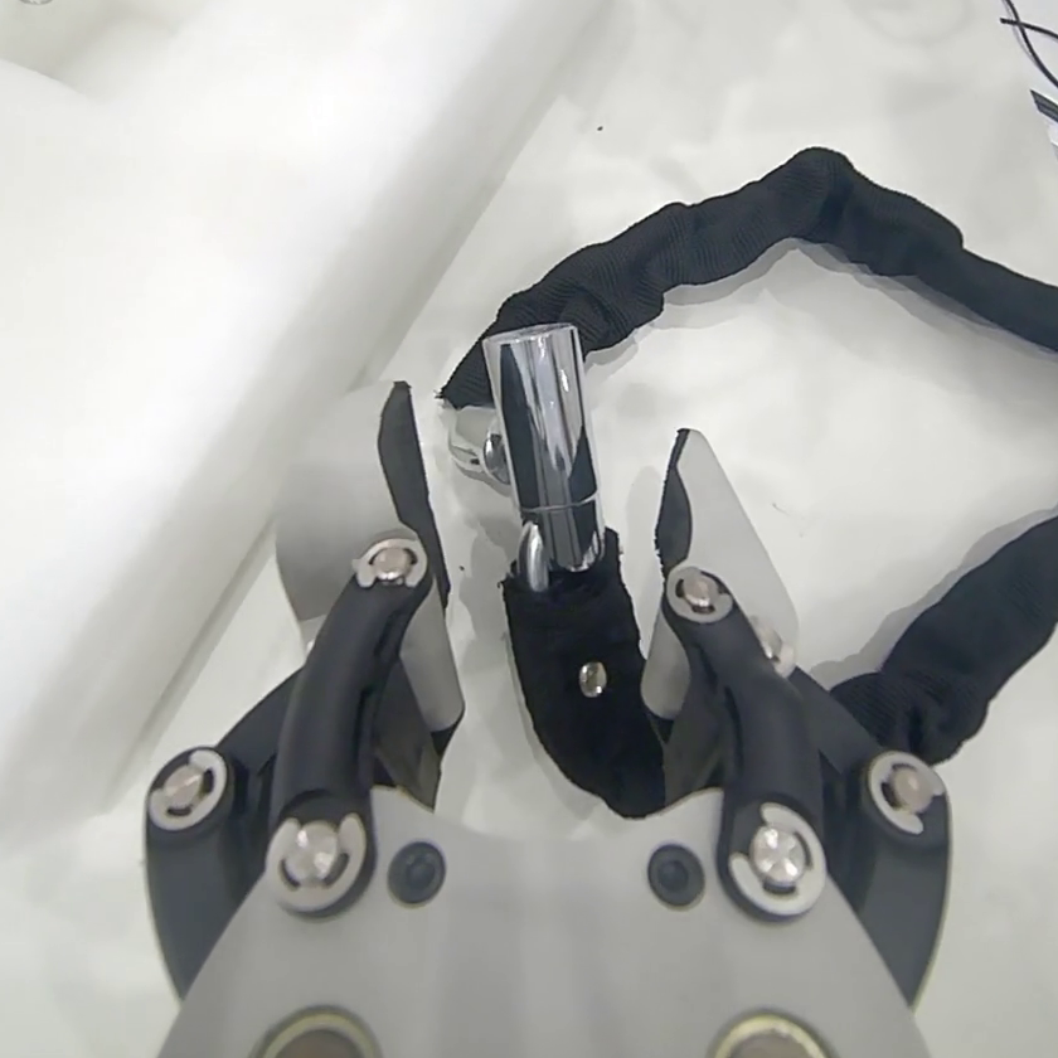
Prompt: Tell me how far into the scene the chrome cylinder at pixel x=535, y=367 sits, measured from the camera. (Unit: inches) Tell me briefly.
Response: The range from the camera to the chrome cylinder at pixel x=535, y=367 is 4.6 inches.

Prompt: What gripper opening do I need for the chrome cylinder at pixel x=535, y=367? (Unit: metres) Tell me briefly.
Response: The breadth of the chrome cylinder at pixel x=535, y=367 is about 0.017 metres.

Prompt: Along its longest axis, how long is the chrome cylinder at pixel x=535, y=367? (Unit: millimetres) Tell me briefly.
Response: The physical length of the chrome cylinder at pixel x=535, y=367 comes to roughly 48 millimetres.

